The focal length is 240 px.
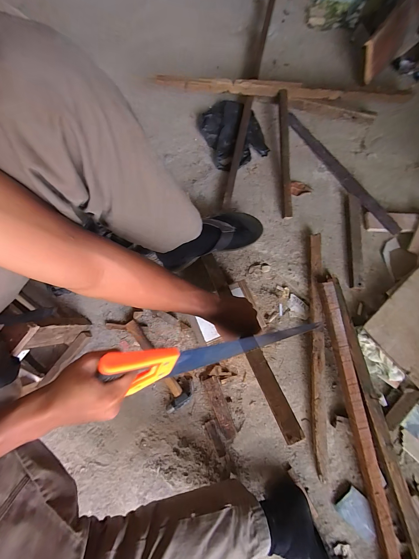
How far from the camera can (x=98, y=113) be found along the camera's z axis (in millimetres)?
193

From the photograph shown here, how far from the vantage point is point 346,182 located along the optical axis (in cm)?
68.7

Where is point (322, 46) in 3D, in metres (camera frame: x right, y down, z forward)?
(0.369, -0.762, 0.796)

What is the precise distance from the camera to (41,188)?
0.202 metres

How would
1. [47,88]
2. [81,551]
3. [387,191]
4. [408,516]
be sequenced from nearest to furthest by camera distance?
[47,88] → [81,551] → [408,516] → [387,191]

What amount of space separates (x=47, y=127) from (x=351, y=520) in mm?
883

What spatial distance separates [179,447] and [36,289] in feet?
1.820

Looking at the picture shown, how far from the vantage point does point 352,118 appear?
0.734 metres

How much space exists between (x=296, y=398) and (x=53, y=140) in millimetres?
683

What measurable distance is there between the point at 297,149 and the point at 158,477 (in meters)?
0.960

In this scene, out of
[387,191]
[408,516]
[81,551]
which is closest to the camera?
[81,551]

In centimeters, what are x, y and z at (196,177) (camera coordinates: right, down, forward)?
(-3.9, -29.9, 71.1)

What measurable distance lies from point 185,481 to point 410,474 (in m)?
0.539

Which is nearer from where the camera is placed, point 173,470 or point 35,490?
point 35,490

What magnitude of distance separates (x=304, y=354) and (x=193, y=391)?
0.302 meters

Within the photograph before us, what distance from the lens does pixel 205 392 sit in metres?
0.628

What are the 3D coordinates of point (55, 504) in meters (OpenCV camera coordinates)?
(-0.219, 0.320, 0.346)

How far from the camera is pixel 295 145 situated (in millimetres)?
727

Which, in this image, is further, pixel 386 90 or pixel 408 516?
pixel 386 90

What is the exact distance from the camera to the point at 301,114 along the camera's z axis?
744 mm

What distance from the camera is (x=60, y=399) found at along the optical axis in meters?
0.287

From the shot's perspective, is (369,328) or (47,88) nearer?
(47,88)

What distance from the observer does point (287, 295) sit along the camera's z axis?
0.661m
